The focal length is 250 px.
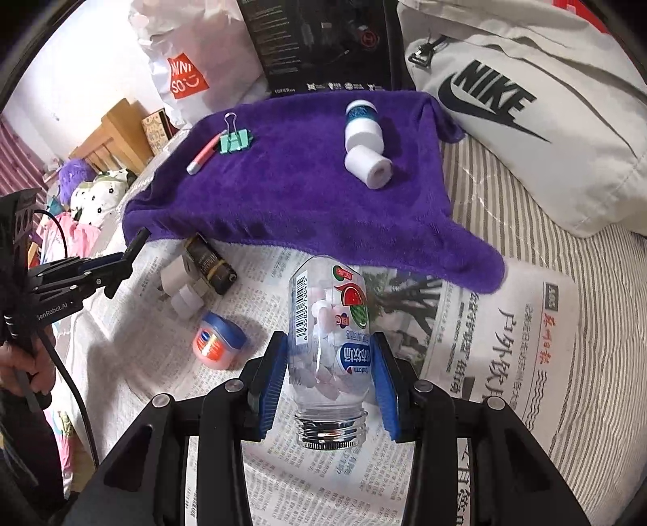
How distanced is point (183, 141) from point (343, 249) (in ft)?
1.004

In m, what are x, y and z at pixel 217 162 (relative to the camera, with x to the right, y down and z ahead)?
(-0.143, -0.147, 0.275)

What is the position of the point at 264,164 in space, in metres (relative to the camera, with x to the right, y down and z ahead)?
(-0.070, -0.121, 0.247)

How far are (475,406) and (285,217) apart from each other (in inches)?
5.90

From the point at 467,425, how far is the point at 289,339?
0.269 ft

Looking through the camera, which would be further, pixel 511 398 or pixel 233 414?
pixel 511 398

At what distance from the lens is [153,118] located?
0.536 metres

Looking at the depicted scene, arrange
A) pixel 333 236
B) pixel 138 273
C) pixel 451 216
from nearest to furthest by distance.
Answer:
1. pixel 333 236
2. pixel 451 216
3. pixel 138 273

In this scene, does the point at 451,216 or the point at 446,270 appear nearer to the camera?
the point at 446,270

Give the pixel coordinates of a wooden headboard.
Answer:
(109,141)

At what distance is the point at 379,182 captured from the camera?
19.4 centimetres

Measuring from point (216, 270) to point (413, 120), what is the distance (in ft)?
0.807

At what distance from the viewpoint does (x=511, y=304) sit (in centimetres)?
13.5

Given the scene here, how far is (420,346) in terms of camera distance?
0.143 metres

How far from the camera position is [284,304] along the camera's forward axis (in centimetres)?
17.5

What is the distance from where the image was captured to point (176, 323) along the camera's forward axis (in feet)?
0.608

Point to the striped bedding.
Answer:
(606, 283)

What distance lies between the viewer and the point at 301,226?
163mm

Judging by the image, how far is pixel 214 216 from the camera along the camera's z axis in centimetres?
18.1

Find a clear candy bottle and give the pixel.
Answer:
(329, 332)
